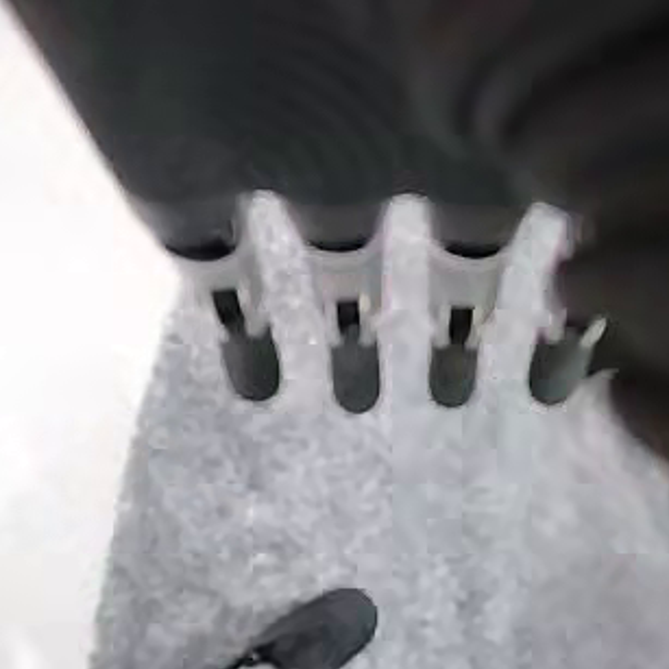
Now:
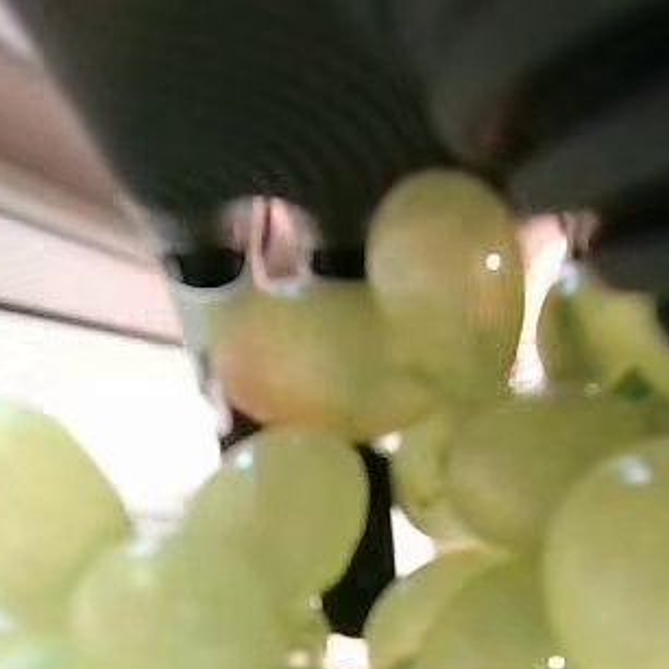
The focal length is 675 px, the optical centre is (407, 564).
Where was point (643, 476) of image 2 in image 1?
out of view
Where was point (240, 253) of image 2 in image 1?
on the gripper
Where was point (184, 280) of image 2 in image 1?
on the gripper
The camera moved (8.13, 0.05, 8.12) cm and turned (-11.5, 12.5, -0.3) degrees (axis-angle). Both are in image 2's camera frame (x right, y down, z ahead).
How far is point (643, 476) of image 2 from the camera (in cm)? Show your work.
Same point in image 1: out of view, so can't triangulate
Estimated depth: about 5.7 cm
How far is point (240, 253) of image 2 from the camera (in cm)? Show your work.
Same point in image 1: it moves with the camera, so can't triangulate
Estimated depth: about 7.6 cm
